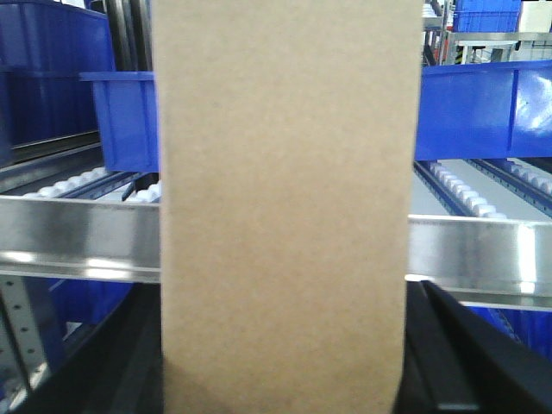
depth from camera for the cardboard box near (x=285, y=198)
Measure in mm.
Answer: 77 mm
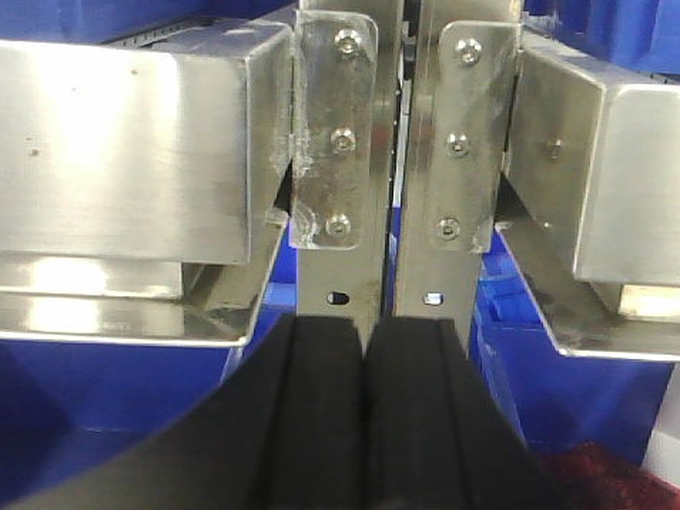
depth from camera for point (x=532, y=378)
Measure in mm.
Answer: 957 mm
